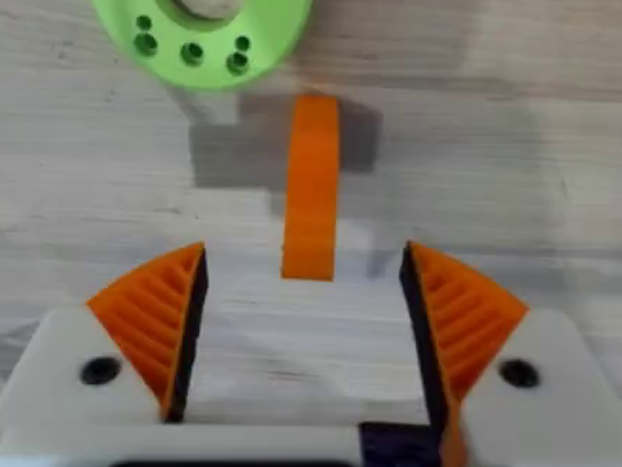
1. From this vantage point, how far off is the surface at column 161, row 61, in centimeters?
roughly 21.6cm
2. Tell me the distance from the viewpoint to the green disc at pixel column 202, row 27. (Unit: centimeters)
roughly 21.4cm
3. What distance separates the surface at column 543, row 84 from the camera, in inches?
roughly 9.4in
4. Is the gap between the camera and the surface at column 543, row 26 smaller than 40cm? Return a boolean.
true
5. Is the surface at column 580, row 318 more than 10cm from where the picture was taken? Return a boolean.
true
